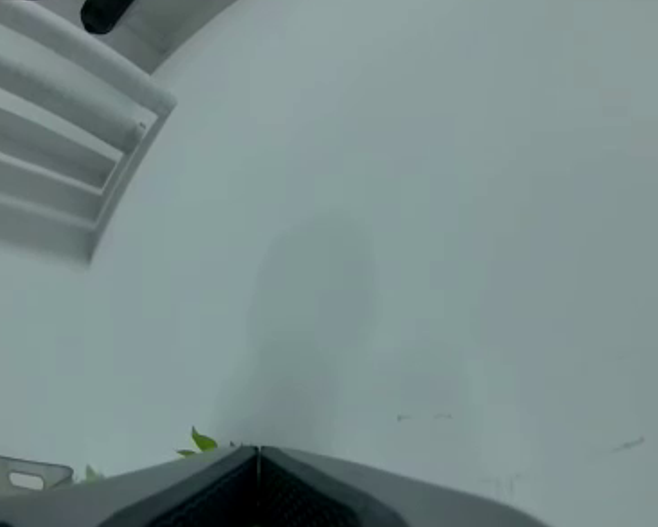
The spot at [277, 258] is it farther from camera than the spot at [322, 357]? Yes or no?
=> Yes.
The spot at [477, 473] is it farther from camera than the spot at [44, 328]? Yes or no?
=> No.
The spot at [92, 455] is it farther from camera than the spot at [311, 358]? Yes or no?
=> Yes.
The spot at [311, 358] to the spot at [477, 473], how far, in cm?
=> 26.7 cm.
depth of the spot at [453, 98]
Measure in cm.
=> 43.1 cm.
